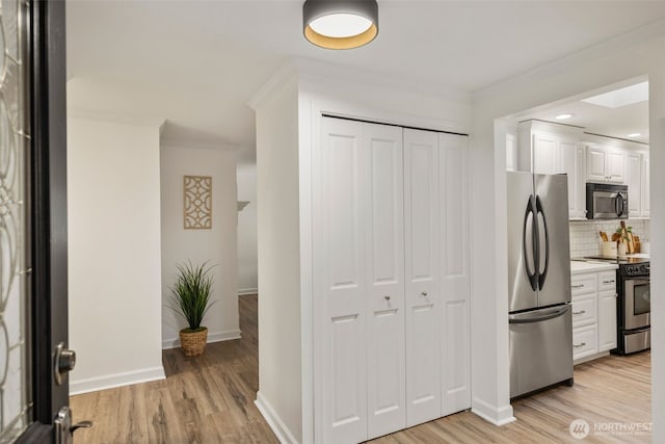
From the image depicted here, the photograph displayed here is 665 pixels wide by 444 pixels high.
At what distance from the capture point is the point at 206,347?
4.63 metres

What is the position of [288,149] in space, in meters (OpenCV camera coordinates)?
(-0.27, -0.45, 2.49)

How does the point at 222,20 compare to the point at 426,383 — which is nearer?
the point at 222,20

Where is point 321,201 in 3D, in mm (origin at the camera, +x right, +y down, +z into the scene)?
(-66, -125, 2400)

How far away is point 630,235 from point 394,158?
166 inches

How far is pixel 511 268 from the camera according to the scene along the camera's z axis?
3018 mm

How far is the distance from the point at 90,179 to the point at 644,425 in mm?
4622

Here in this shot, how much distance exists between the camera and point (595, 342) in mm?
3977

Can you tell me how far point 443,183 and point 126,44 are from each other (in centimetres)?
214

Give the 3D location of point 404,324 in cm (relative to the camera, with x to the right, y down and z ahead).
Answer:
(49, 70, 271)

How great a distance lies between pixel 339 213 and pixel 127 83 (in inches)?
67.3

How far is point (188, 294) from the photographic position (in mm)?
4410

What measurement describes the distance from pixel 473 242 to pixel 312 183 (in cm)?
140

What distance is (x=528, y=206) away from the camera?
10.3 feet

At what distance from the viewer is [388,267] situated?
2.64m

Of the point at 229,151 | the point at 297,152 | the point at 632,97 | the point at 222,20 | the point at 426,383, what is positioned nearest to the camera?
the point at 222,20

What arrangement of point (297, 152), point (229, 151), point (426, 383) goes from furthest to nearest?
point (229, 151) > point (426, 383) > point (297, 152)

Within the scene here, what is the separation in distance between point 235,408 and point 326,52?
2617 millimetres

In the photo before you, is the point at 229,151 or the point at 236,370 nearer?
the point at 236,370

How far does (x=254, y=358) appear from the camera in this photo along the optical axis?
4.27 metres

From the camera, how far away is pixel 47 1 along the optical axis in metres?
0.90

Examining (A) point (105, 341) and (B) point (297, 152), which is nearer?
(B) point (297, 152)

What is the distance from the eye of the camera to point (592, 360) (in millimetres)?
4059
